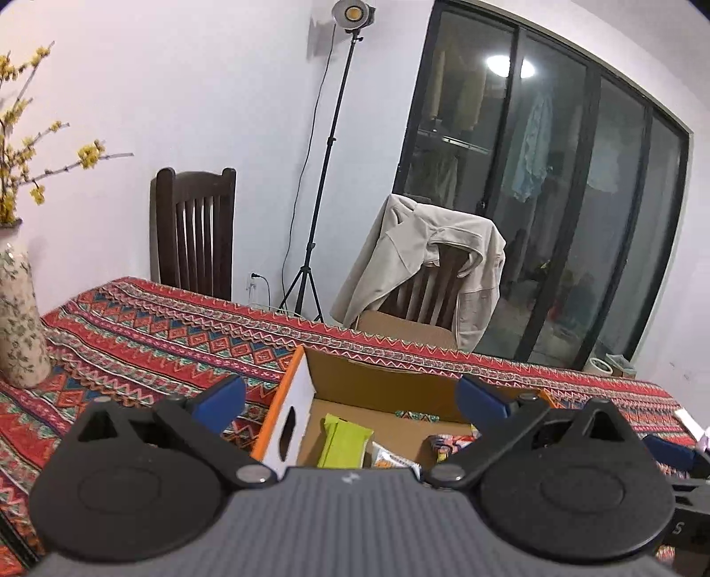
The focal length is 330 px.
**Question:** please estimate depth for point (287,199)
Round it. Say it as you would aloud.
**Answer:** one hundred fifty-eight centimetres

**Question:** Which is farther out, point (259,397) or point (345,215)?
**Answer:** point (345,215)

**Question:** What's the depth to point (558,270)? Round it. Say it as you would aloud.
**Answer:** one hundred eighty-nine centimetres

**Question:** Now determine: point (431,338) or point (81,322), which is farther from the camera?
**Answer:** point (431,338)

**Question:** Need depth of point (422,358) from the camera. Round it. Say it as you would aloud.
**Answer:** fifty-five centimetres

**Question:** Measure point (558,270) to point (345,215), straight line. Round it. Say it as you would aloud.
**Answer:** one hundred forty-three centimetres

